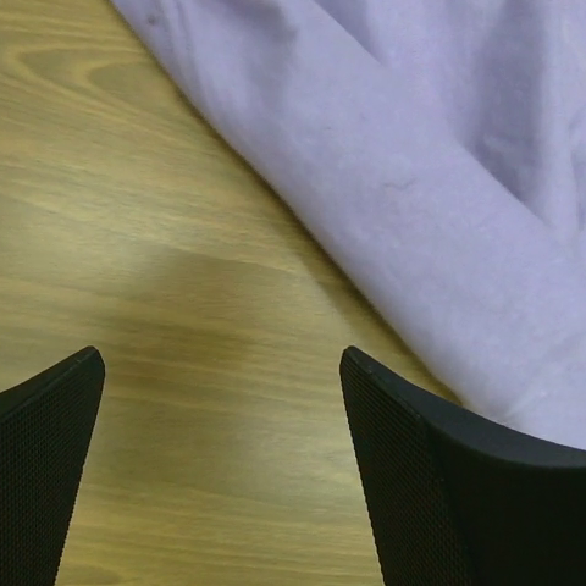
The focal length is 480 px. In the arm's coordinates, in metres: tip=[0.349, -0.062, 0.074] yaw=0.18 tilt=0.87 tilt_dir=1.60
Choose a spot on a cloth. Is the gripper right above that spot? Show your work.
Cloth: pixel (440, 137)
Spot straight below the gripper: (201, 339)
Gap right in the picture: about 0.092 m
Gap up in the picture: about 0.082 m
Picture right, in the arm's axes = (cos(yaw), sin(yaw)) = (cos(0.18), sin(0.18)) = (0.984, 0.179)
Picture up, in the arm's axes = (-sin(yaw), cos(yaw)) = (-0.179, 0.984)
Move = gap right * picture right + gap up * picture up = 0.092 * (0.984, 0.179) + 0.082 * (-0.179, 0.984) = (0.076, 0.097) m
Target = tip + move = (0.349, -0.062) + (0.076, 0.097) = (0.425, 0.035) m
Length of the move = sqrt(0.076^2 + 0.097^2) = 0.123 m
Lined up (within 0.02 m)? 0.123 >= 0.02, so no
